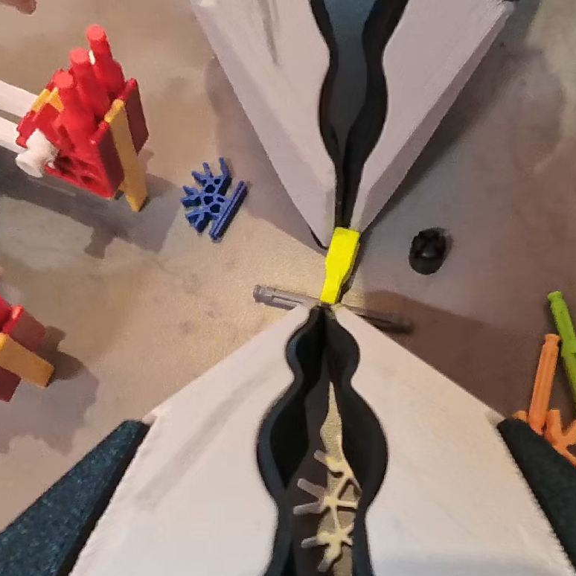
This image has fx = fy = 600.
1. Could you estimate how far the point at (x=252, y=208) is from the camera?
6.6 inches
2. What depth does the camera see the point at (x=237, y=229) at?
6.6 inches
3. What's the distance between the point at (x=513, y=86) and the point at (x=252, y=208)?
3.2 inches
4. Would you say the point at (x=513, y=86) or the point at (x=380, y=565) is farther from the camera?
The point at (x=513, y=86)
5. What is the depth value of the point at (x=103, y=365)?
6.2 inches
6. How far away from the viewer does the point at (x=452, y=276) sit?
6.1 inches
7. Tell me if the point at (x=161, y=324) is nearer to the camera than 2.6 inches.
No
